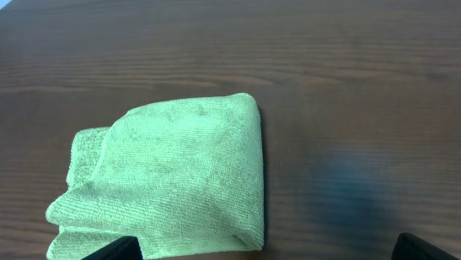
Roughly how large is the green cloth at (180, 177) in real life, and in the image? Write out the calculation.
True size ≈ 14.6 cm
Edges: (68, 187), (262, 170)
Size in pixels = √((262 − 68)² + (187 − 170)²) = 195 px
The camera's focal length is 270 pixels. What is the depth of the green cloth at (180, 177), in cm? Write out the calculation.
Depth = focal length × true size ÷ size in pixels = 270 × 14.6 ÷ 195 = 20.2 cm
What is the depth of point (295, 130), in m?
0.254
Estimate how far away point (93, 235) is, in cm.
18.7
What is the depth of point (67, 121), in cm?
29.4
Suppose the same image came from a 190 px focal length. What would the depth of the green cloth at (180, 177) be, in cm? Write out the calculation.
Depth = focal length × true size ÷ size in pixels = 190 × 14.6 ÷ 195 = 14.2 cm
